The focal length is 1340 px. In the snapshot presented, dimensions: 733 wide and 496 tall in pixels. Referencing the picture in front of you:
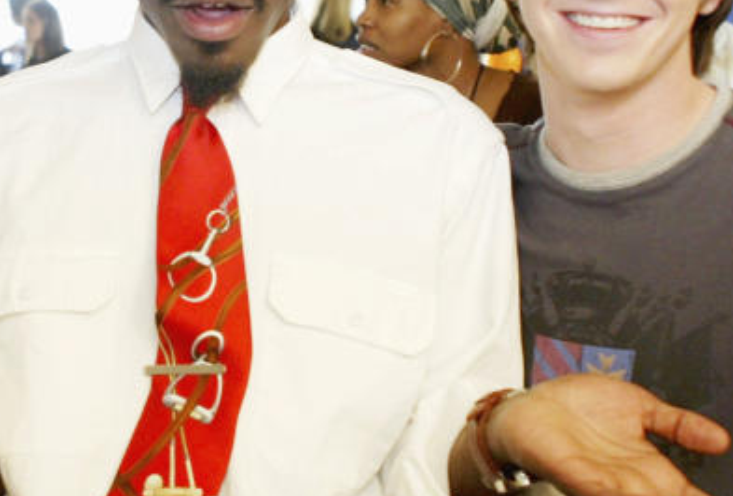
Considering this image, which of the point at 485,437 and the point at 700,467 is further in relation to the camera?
the point at 700,467

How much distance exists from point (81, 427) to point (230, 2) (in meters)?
0.56

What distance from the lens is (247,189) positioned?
5.56 feet

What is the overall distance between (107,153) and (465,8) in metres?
1.83

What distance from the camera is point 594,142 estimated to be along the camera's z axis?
6.22 feet

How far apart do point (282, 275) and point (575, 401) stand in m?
0.39

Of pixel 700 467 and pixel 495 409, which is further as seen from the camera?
pixel 700 467

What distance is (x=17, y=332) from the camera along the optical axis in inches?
64.4

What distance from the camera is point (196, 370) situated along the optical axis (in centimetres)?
156

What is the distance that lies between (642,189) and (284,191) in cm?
49

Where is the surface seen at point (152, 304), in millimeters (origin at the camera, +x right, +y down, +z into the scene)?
(-267, 71, 1651)

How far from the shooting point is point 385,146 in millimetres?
1714

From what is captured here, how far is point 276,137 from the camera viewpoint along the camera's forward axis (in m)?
1.72

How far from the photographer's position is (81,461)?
160 cm

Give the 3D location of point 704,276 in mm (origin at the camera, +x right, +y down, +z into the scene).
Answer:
(430, 37, 1799)

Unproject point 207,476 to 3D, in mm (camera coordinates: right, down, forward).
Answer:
(-185, 267, 1558)

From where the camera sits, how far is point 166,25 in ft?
5.56

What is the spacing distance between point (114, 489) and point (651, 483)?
0.61 metres

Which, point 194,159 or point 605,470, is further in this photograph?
point 194,159

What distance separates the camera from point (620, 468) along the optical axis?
4.64 ft

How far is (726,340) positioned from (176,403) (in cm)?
72
